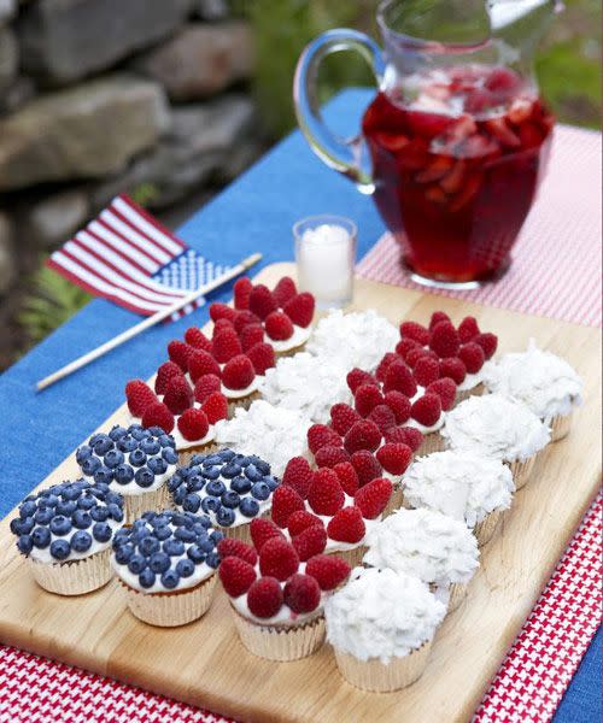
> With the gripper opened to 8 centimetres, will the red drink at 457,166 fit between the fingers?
no
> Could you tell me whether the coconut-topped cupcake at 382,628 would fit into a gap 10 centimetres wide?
yes
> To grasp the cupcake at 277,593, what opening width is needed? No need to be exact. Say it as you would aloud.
seven centimetres
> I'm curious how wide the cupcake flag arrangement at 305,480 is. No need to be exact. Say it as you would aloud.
twenty-six centimetres
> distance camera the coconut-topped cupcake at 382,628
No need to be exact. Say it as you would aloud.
one hundred fourteen centimetres
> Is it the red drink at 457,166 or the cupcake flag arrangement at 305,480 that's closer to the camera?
the cupcake flag arrangement
